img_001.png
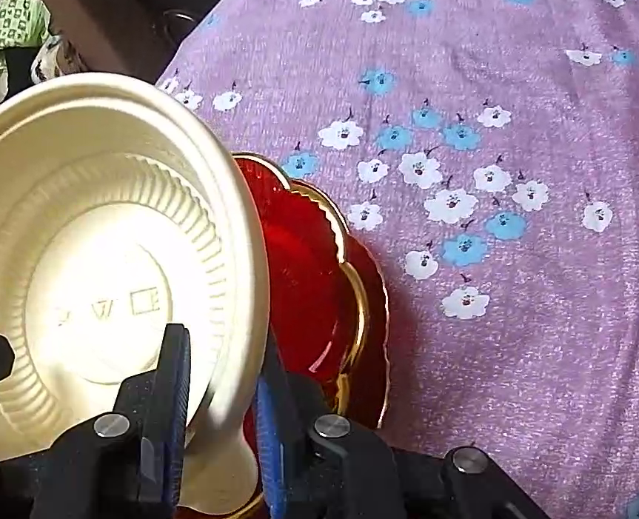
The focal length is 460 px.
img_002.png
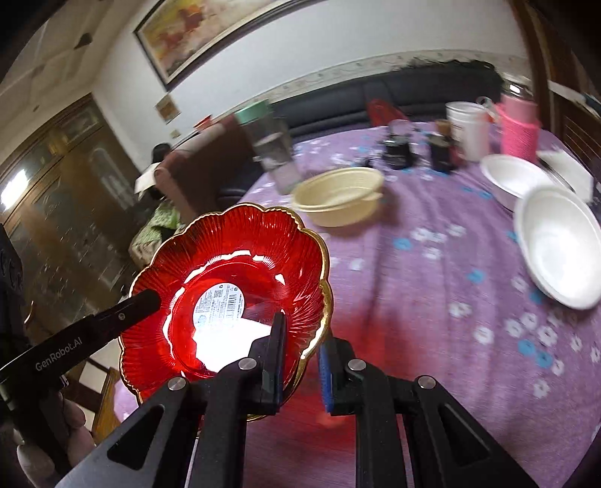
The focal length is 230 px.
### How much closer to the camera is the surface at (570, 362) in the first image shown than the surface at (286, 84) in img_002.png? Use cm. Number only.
123.6

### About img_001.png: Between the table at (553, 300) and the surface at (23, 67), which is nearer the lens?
table at (553, 300)

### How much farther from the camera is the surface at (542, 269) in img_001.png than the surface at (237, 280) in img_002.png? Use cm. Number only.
4.3

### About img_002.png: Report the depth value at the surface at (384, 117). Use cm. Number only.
79.2

